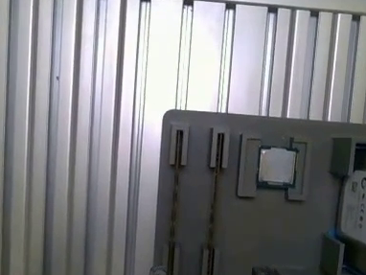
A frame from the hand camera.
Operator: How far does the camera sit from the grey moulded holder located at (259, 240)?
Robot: 34.8 cm
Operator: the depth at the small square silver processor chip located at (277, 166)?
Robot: 33.9 cm
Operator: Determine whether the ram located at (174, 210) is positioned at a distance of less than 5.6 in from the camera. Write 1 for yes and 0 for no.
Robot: 0
